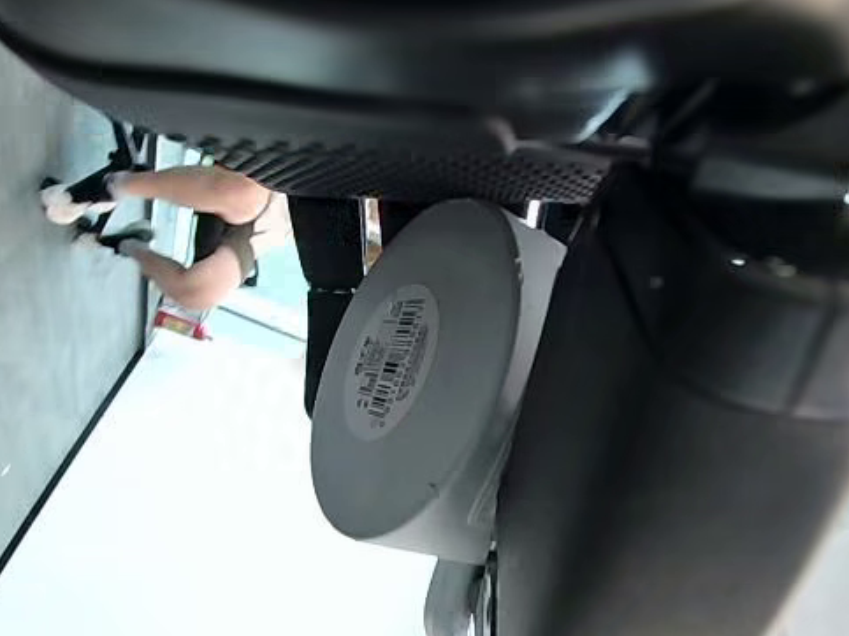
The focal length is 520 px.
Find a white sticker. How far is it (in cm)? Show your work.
Position in the image: (394, 352)
Endpoints: (358, 437), (424, 287)
Size in pixels = sqrt((424 - 358)^2 + (437 - 287)^2) = 164 px
Real size ≈ 2.9 cm
Distance from the camera = focal length * real size / size in pixels = 520 * 2.9 / 164 = 9.2 cm
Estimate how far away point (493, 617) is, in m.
0.073
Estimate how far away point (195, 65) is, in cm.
4.7
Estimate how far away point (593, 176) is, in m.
0.081
